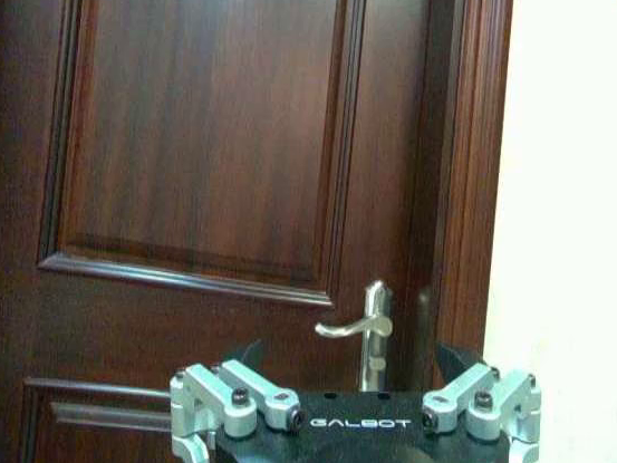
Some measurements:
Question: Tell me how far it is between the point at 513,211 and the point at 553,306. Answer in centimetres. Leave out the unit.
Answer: 12.5

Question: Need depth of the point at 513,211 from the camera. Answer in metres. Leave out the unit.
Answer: 0.512

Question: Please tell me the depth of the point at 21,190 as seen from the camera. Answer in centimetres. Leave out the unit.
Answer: 55.7

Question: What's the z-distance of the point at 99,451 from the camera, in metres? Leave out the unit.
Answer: 0.564

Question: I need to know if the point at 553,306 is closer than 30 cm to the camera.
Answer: No.

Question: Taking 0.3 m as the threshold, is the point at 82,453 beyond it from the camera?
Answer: Yes.

